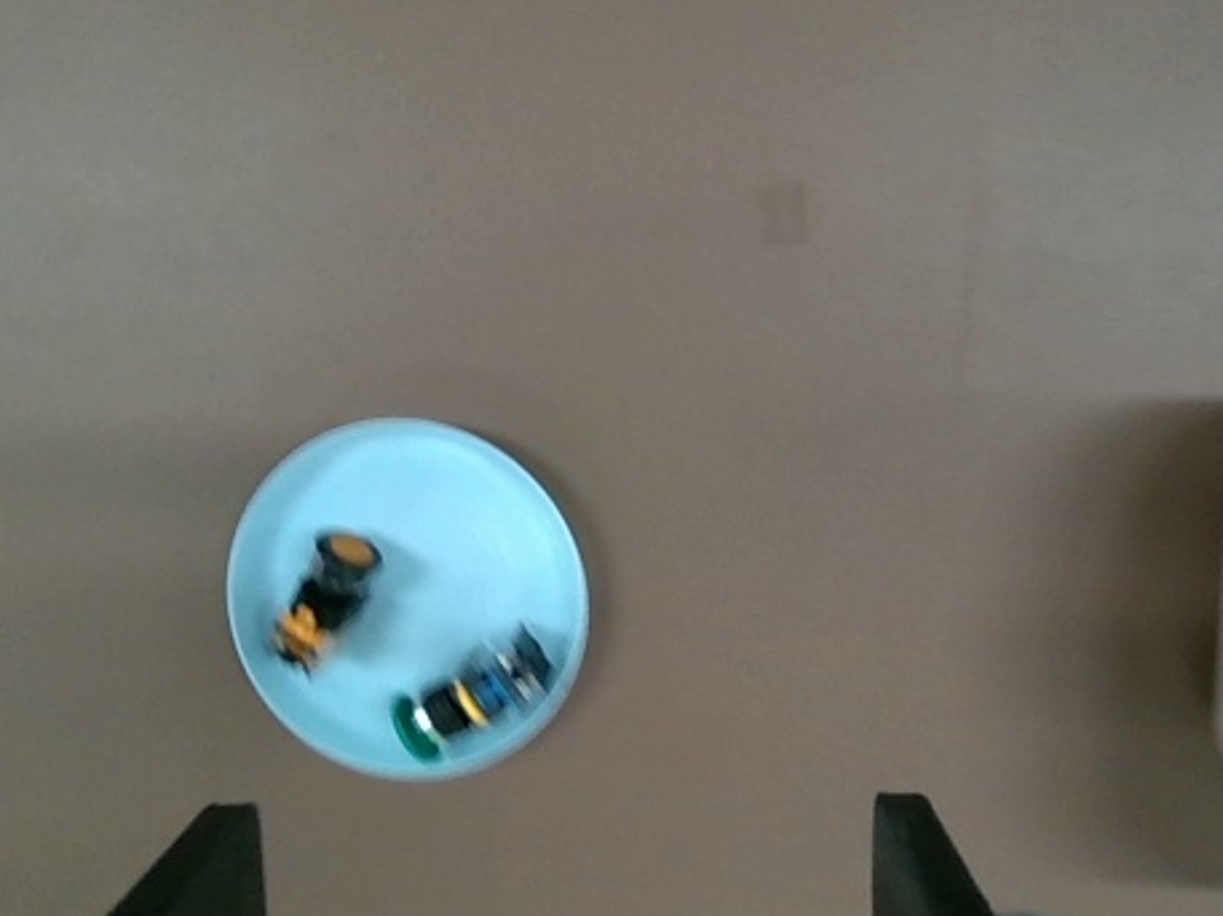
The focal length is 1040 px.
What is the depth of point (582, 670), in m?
0.543
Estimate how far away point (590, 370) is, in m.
0.527
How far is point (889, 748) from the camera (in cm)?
53.8
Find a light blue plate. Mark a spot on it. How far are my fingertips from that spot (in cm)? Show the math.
Where the fingertips would meet: pixel (574, 821), depth ≈ 16.4 cm
Light blue plate: pixel (480, 550), depth ≈ 53.7 cm
Ahead = object depth - fingertip depth = 53.7 - 16.4 = 37.3 cm
Right of the fingertips ≈ -7.2 cm
Down from the fingertips ≈ 0.0 cm
Total distance = √(ahead² + right² + down²) = √(37.3² + (-7.2)² + 0.0²) = 38.0 cm
